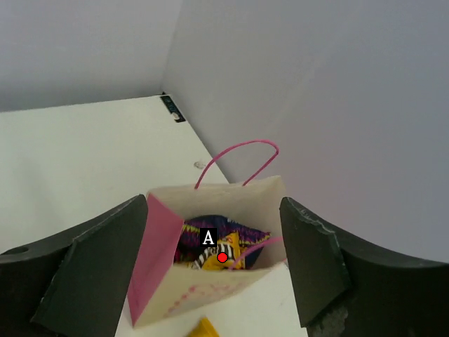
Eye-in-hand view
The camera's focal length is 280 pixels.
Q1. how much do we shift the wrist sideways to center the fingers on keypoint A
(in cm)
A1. Right: 0.3 cm

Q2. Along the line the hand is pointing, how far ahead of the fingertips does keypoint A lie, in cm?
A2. 7.5 cm

